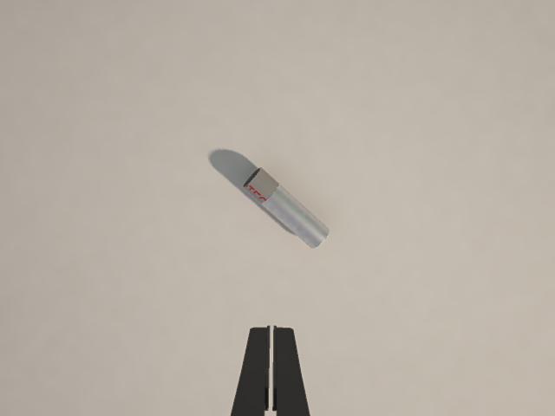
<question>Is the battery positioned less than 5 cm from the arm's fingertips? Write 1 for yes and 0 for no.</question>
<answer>0</answer>
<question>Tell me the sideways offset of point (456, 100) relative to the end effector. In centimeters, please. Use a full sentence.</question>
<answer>The TCP must translate sideways to align with point (456, 100), by 9.4 cm right.</answer>
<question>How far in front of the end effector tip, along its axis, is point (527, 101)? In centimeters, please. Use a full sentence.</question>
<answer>The forward distance from the fingertips along the tool axis to point (527, 101) is 10.6 cm.</answer>
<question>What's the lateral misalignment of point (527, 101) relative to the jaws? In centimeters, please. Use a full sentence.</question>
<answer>The lateral move that lines the hand up with point (527, 101) is 13.2 cm right.</answer>
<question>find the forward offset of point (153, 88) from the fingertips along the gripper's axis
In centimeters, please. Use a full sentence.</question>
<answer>The forward distance from the fingertips along the tool axis to point (153, 88) is 9.9 cm.</answer>
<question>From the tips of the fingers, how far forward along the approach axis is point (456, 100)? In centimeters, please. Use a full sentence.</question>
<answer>To be level with point (456, 100), the gripper must still advance 10.5 cm.</answer>
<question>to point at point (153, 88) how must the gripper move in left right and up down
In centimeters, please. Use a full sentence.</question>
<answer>Pointing the fingers straight at point (153, 88) calls for a shift of 5.9 cm left and 6.9 cm up.</answer>
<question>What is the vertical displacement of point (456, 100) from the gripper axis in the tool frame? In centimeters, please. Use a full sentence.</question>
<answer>In the eye-in-hand camera, the up/down gap between the gripper's aim and point (456, 100) is 6.4 cm up.</answer>
